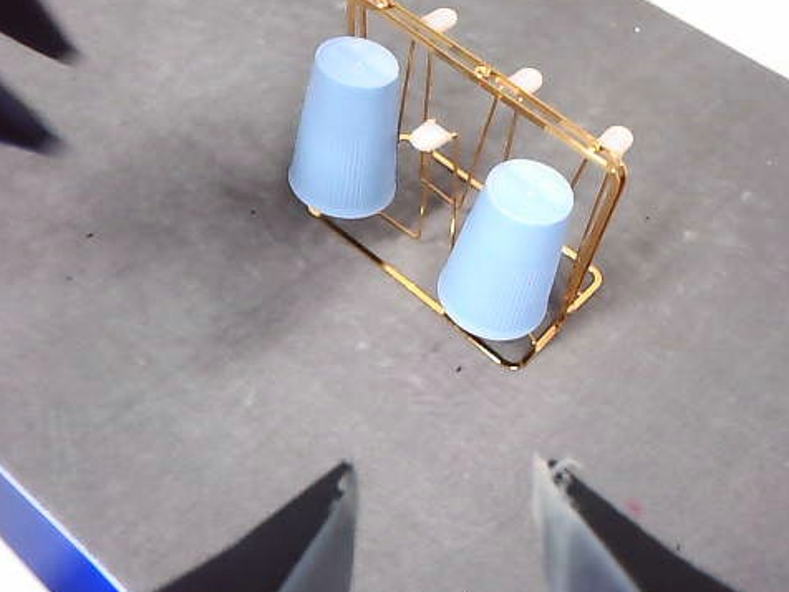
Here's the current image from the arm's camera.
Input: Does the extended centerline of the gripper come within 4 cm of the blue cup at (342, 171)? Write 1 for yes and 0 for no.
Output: 0
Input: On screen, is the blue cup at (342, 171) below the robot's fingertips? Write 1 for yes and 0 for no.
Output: 0
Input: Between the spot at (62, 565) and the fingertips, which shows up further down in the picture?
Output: the spot at (62, 565)
